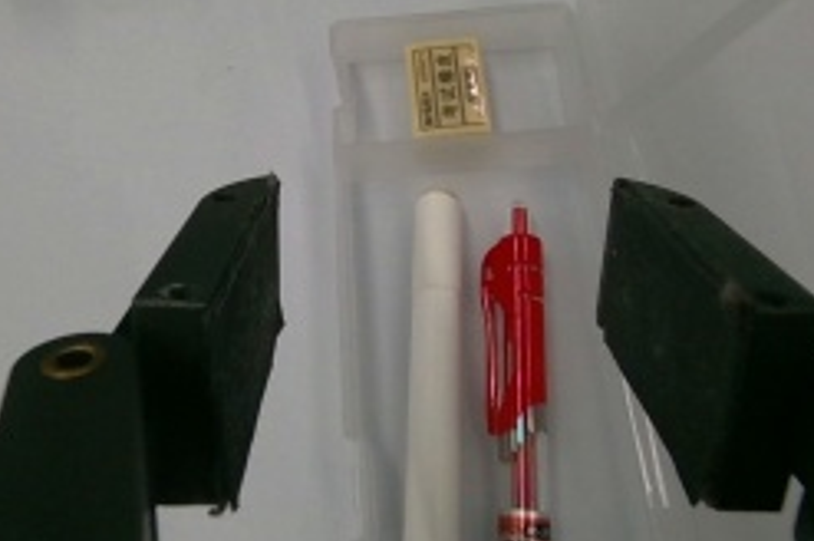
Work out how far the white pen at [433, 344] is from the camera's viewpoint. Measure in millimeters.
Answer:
182 mm
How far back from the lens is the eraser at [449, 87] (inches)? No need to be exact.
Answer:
8 in
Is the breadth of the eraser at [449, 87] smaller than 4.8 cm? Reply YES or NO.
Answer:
YES
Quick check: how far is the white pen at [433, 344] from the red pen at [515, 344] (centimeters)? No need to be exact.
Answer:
2 cm
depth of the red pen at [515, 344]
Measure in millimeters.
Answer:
176 mm
